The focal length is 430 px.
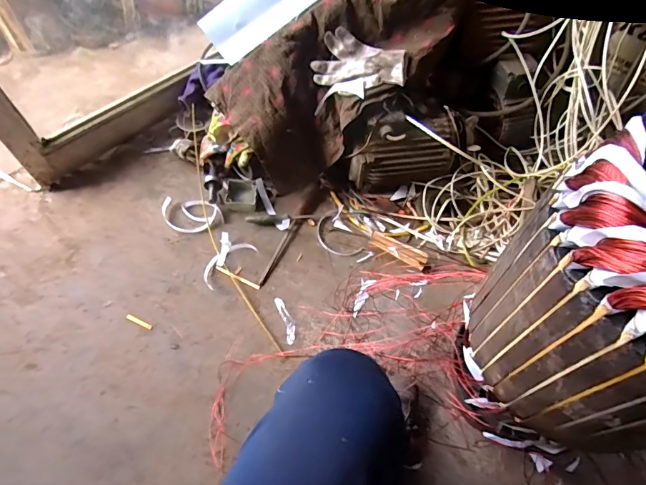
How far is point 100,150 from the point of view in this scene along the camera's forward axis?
1088mm

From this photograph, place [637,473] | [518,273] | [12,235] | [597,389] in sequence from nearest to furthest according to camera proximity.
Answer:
[597,389], [518,273], [637,473], [12,235]

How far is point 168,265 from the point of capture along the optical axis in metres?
0.96

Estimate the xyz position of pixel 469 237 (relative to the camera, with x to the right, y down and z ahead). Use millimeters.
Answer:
(334, -11, 980)

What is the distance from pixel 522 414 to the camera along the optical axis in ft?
1.49

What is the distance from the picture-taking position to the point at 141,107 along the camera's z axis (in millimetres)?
1090

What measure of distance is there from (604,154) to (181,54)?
50.95 inches

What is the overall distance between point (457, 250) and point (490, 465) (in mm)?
434

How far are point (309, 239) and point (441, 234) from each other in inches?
12.12

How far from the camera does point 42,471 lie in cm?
76.0

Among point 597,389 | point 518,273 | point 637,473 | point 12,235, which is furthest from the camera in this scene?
point 12,235

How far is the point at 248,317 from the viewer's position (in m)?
0.89

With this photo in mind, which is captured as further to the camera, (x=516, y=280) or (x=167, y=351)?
(x=167, y=351)

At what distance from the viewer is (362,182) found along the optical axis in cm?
100.9

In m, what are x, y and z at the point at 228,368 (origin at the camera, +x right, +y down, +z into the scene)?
(-0.179, 0.239, 0.811)

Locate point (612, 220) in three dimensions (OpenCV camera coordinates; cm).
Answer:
(20.2, -1.5, 29.9)

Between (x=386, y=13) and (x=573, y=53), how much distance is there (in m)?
0.41

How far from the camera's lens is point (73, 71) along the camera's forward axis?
1.26 m

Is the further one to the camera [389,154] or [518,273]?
[389,154]

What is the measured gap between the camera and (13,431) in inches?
31.31

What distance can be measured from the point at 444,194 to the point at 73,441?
0.91 metres

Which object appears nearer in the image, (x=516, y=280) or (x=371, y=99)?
(x=516, y=280)

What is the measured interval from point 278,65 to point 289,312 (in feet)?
1.69
